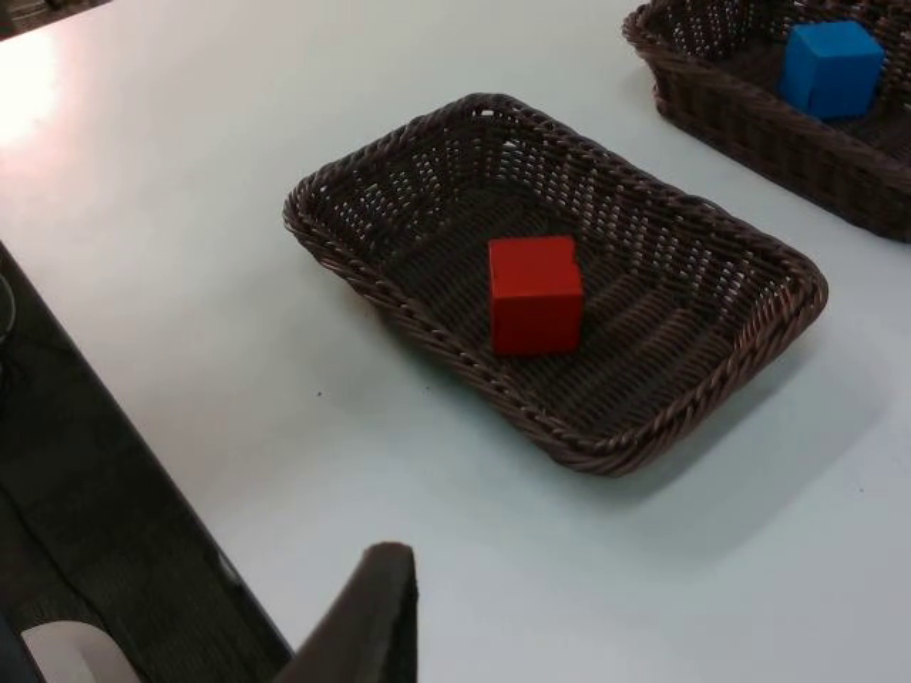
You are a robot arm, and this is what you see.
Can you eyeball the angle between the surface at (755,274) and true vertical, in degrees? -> 20
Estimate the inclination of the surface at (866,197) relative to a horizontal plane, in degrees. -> 71
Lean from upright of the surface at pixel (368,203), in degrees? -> 24
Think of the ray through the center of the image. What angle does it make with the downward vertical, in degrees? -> 44
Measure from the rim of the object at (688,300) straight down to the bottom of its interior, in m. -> 0.053
